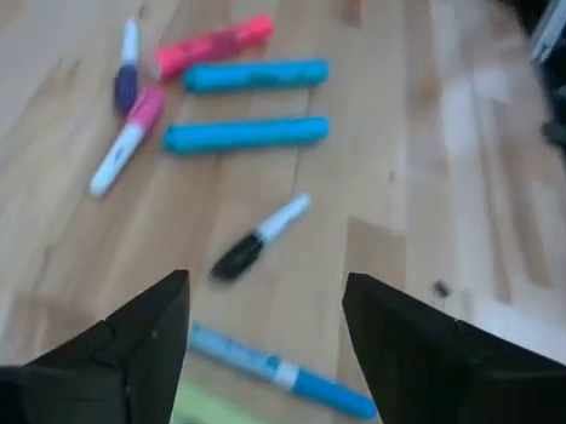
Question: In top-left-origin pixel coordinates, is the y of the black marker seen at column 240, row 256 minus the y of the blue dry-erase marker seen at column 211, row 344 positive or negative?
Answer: negative

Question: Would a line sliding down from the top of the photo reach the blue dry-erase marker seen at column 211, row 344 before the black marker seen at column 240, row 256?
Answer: no

